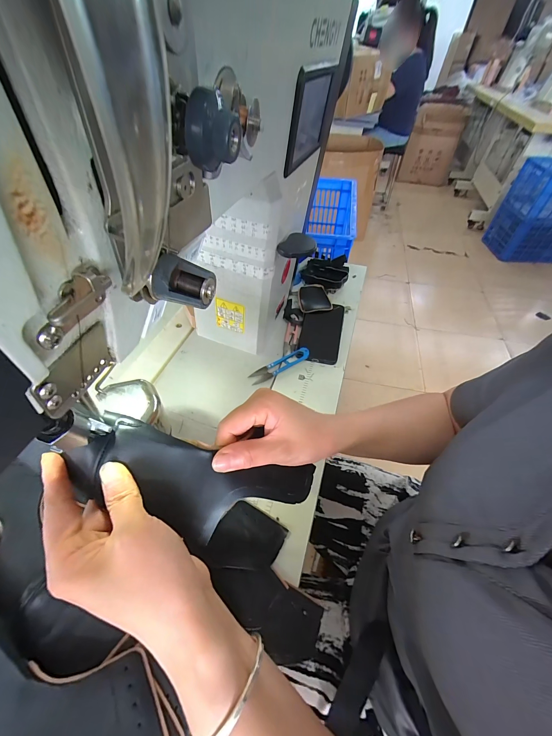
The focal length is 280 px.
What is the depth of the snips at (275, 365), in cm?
49.1
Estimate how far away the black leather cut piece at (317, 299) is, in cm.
59.8
